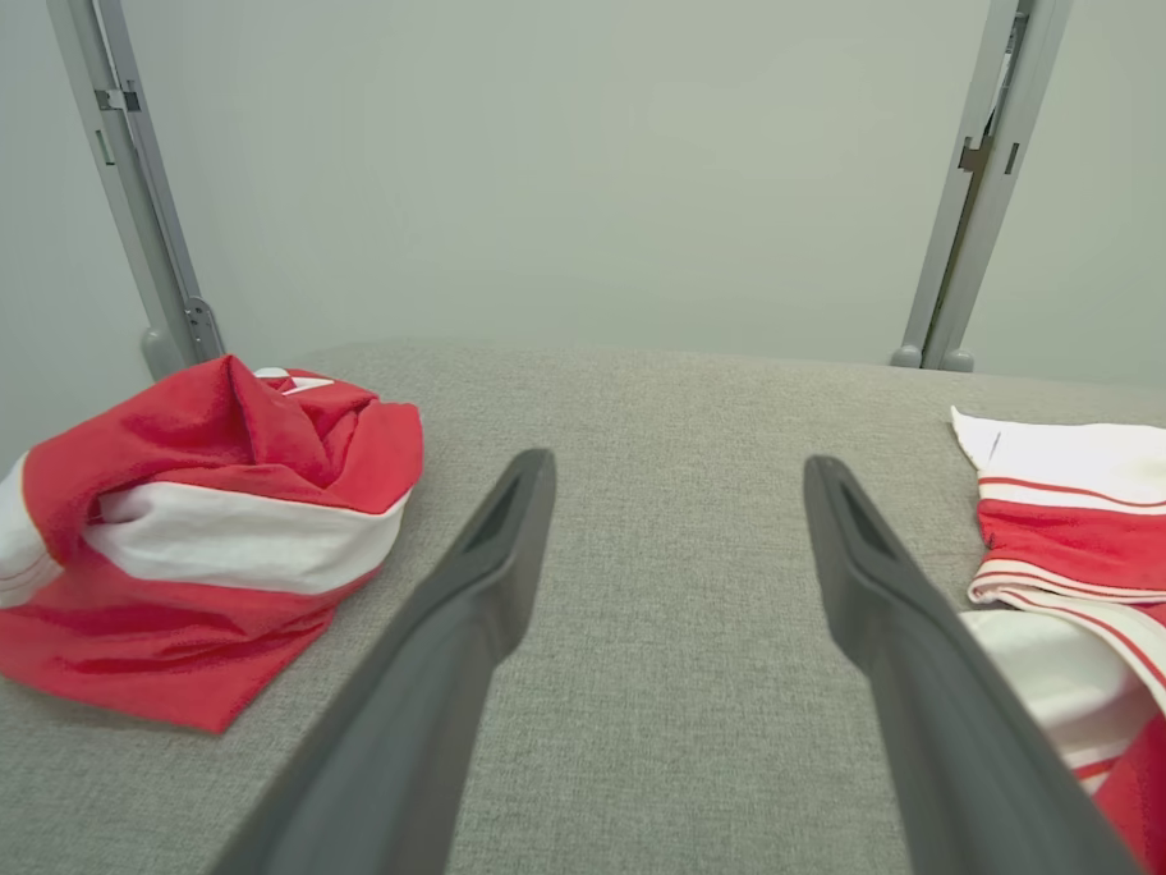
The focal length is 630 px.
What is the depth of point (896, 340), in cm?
84.5
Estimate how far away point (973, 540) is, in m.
0.290
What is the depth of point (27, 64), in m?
0.537
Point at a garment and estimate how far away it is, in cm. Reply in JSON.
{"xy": [191, 522], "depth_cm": 19.5}
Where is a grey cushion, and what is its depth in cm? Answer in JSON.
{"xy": [679, 791], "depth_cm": 19.2}
